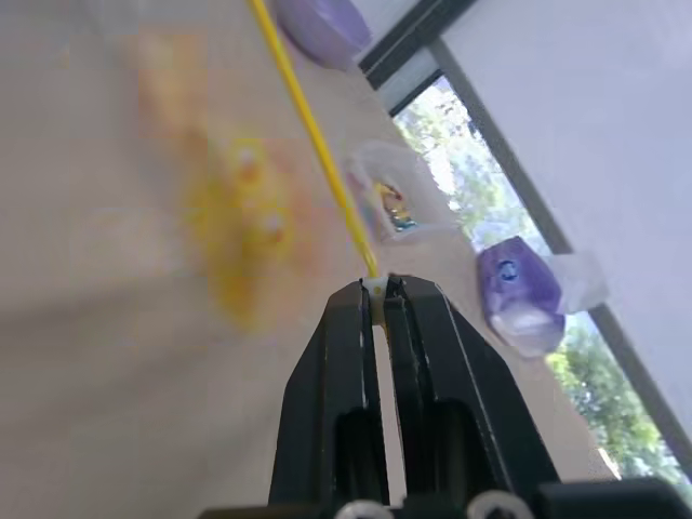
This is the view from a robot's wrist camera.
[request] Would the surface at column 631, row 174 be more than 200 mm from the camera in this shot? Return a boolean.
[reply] True
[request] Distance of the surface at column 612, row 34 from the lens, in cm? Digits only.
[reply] 57
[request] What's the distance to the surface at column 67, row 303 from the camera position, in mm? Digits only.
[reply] 169
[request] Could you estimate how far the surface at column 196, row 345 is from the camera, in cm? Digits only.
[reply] 20
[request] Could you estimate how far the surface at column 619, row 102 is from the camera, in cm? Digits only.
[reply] 58
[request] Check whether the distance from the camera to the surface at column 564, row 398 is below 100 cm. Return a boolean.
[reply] True
